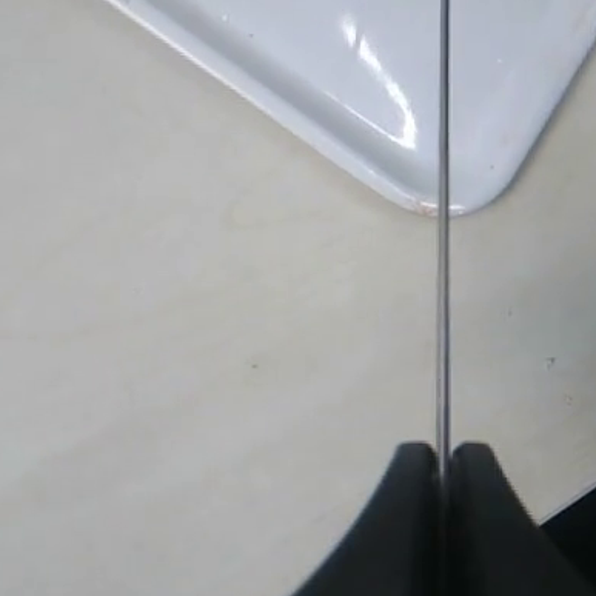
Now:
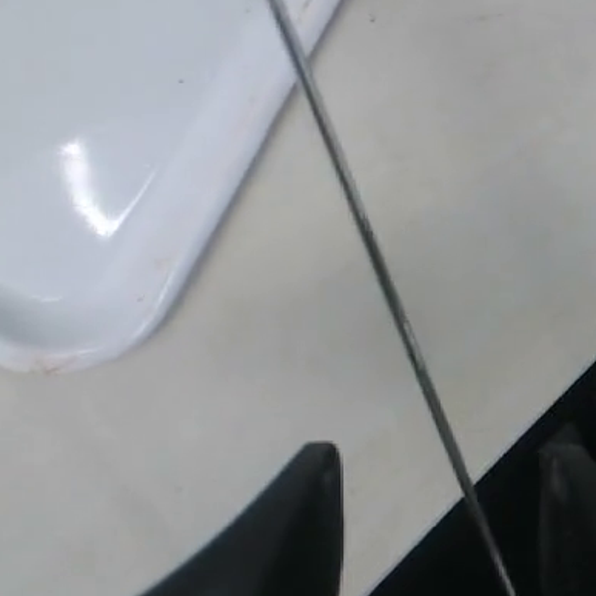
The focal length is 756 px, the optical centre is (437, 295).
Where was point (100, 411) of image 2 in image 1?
[453, 252]
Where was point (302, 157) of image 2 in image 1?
out of view
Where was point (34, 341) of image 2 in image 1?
[413, 187]
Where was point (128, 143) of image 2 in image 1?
[490, 39]
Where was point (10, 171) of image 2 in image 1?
[406, 55]
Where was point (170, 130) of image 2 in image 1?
[522, 29]
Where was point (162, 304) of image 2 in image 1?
[505, 171]
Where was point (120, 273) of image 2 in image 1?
[476, 143]
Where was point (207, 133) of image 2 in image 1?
[550, 33]
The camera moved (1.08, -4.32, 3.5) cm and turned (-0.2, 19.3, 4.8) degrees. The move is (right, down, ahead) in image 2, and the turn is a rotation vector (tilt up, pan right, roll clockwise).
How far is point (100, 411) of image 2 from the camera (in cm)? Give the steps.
Same point in image 1: (453, 252)
Lens distortion: small
Without the rotation = (453, 252) rotated by (0.2, -19.3, -4.8) degrees = (186, 257)
Parallax in y = 257 - 411 = -154 px
Pixels from centre = 257 - 295 = -38 px
Depth = (focal length * move down - pixels from centre * move ahead) / parallax = (756 * (-4.32) - (-38) * 3.5) / (-154) = (-3265.92 - (-133)) / (-154) = -3132.92 / (-154) = 20.3 cm
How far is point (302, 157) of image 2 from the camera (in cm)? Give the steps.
Same point in image 1: out of view, so can't triangulate
Depth by eye ≈ 24.6 cm
